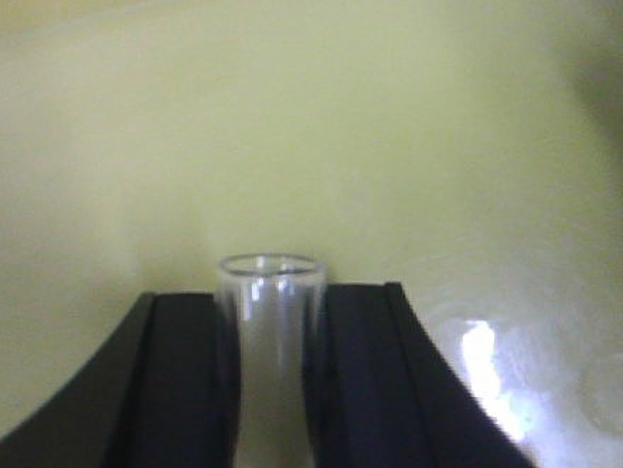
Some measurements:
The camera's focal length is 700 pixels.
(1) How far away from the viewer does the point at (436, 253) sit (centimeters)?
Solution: 15.8cm
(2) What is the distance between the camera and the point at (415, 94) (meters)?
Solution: 0.163m
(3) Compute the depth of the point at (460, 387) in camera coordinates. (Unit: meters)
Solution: 0.086m
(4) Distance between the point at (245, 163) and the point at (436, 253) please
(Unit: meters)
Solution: 0.047m
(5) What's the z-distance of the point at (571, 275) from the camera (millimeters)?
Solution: 159mm
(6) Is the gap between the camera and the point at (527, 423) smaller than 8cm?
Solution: No
